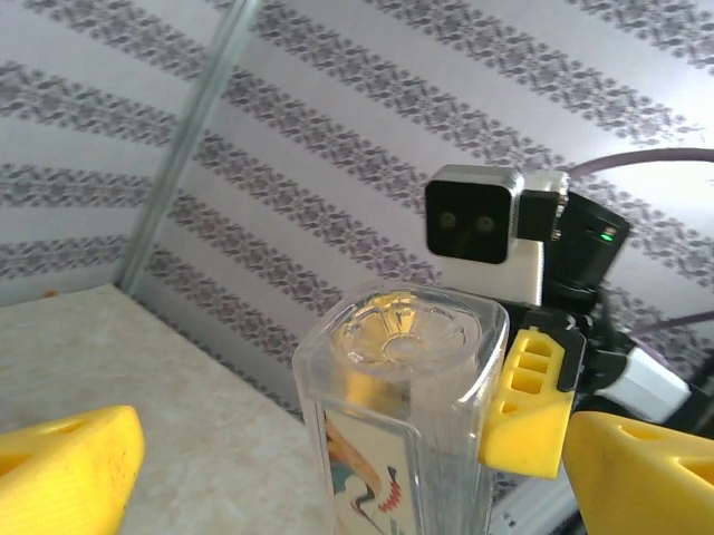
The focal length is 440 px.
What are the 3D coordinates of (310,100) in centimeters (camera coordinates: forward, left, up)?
(80.5, 7.1, 31.3)

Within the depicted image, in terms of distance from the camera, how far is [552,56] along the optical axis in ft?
2.281

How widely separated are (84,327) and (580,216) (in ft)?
2.569

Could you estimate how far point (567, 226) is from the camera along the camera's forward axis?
259mm

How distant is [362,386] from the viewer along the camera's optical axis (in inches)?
4.62

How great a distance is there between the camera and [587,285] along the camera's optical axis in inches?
11.13

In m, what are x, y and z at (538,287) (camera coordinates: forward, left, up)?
(0.218, -0.094, -0.008)

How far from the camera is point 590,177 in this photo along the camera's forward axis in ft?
2.339

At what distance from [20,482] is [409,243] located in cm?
75.8

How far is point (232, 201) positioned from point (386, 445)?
81.8 cm

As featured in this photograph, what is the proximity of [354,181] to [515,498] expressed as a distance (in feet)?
1.829

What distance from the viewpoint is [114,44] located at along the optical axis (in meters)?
0.635

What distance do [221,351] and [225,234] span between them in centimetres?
25.1

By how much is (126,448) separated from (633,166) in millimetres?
811

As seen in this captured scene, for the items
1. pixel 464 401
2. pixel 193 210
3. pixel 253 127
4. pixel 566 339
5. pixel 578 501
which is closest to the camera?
pixel 578 501

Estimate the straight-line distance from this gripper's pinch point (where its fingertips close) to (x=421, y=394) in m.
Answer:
0.026

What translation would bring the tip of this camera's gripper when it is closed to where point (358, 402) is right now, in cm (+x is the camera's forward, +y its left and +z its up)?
(2.3, -0.2, -0.1)

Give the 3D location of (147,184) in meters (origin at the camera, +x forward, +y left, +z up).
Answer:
(0.869, 0.402, 0.173)

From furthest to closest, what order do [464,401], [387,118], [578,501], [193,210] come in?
[193,210] → [387,118] → [464,401] → [578,501]

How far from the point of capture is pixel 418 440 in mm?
114

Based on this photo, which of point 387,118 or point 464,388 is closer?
point 464,388

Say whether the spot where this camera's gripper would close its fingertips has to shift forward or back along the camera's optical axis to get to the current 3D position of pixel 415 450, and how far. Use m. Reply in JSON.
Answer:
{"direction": "forward", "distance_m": 0.021}

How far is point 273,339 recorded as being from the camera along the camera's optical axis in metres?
0.899

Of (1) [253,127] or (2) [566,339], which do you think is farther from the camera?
(1) [253,127]

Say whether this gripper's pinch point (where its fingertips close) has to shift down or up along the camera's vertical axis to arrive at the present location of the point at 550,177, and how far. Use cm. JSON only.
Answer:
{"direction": "up", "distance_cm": 7.9}

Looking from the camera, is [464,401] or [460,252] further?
[460,252]

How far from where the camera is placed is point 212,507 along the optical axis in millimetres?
571
